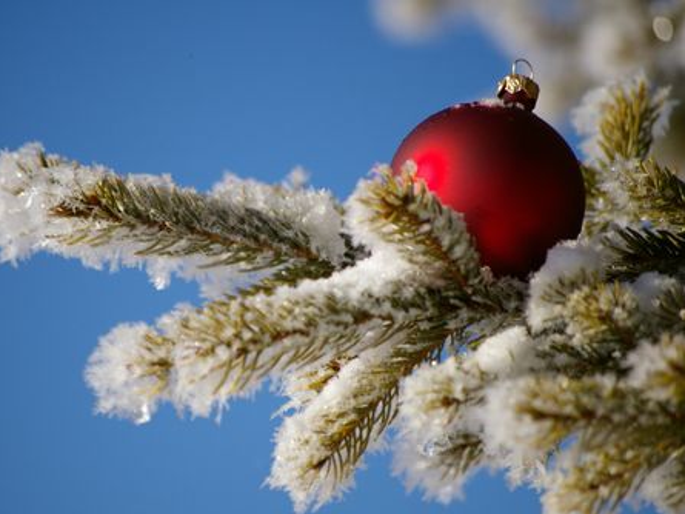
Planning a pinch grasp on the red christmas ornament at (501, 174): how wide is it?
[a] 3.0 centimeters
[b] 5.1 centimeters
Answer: [b] 5.1 centimeters
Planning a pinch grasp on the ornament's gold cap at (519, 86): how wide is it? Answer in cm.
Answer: 1.3 centimeters.
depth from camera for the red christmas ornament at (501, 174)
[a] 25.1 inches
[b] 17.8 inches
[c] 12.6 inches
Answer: [c] 12.6 inches
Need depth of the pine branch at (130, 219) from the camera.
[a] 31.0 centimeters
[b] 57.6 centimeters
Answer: [a] 31.0 centimeters
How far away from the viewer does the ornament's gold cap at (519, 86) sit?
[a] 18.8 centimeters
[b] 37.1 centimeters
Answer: [b] 37.1 centimeters
